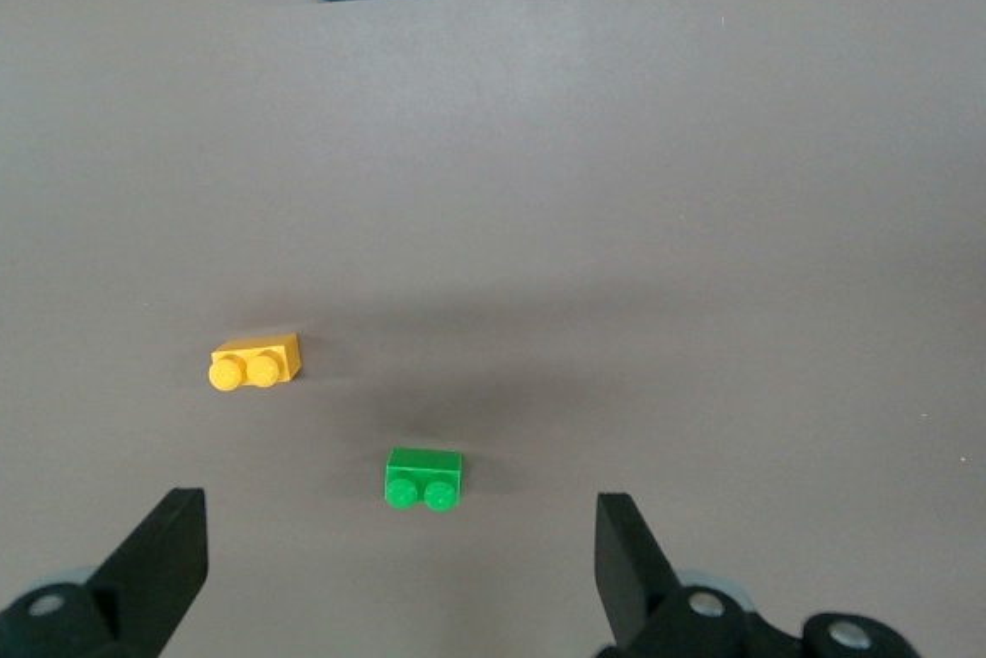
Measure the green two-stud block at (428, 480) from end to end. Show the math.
Real size ≈ 6.2 cm
Edge pixels: (385, 476), (460, 483)
Apparent size = √((460 − 385)² + (483 − 476)²) = 75 px
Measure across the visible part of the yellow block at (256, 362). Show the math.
Real size ≈ 7.3 cm
Edge pixels: (209, 367), (301, 358)
Apparent size = √((301 − 209)² + (367 − 358)²) = 92 px
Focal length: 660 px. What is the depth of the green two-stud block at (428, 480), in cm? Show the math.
Distance from the camera = focal length × real size / apparent size = 660 × 6.2 / 75 = 54.6 cm
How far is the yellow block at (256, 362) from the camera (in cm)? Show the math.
Distance from the camera = focal length × real size / apparent size = 660 × 7.3 / 92 = 52.4 cm
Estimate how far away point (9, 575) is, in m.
0.616
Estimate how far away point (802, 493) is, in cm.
57.7
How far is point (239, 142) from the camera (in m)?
0.547
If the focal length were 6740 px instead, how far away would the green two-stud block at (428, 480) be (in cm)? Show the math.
Distance from the camera = focal length × real size / apparent size = 6740 × 6.2 / 75 = 557.2 cm
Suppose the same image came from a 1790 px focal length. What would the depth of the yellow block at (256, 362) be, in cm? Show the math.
Distance from the camera = focal length × real size / apparent size = 1790 × 7.3 / 92 = 142.0 cm
